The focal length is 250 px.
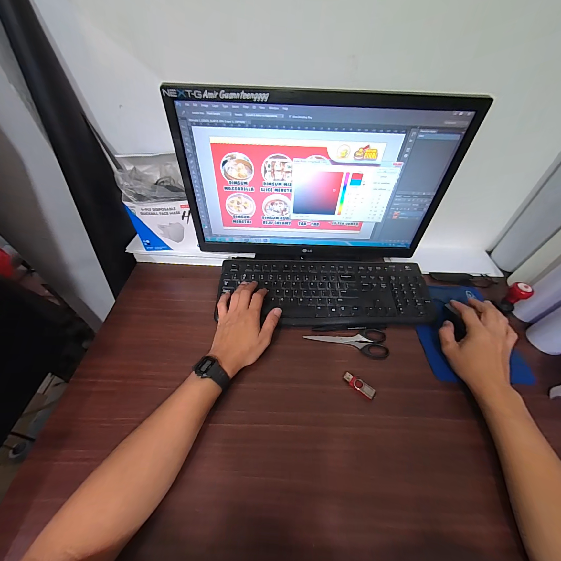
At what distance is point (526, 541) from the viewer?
290mm

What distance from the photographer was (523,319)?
1.706 ft

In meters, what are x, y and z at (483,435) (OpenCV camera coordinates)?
(0.302, 0.231, 0.368)

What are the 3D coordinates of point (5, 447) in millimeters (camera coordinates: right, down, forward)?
(-578, 350, 519)

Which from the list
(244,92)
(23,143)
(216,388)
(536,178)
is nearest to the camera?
(244,92)

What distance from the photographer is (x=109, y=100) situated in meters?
0.427

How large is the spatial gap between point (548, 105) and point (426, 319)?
46.4 centimetres

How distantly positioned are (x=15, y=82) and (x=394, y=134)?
57.1 cm

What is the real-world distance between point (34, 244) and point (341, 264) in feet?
2.572

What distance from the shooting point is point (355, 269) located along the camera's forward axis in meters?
0.549

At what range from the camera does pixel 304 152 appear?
37.7 centimetres

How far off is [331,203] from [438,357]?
1.107ft

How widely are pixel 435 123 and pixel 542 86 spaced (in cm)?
33.6

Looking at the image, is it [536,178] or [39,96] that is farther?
[536,178]

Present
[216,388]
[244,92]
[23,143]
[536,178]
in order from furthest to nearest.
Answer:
1. [536,178]
2. [23,143]
3. [216,388]
4. [244,92]

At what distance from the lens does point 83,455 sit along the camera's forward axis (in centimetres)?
34.7

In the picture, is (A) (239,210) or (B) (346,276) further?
(B) (346,276)

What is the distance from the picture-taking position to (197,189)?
16.44 inches

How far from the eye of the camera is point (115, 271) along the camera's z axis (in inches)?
24.55

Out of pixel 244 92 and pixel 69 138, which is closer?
pixel 244 92

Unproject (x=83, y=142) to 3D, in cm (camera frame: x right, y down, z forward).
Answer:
(-35.8, -25.0, 44.9)

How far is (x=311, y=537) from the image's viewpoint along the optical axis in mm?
304

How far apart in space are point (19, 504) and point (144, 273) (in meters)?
0.395
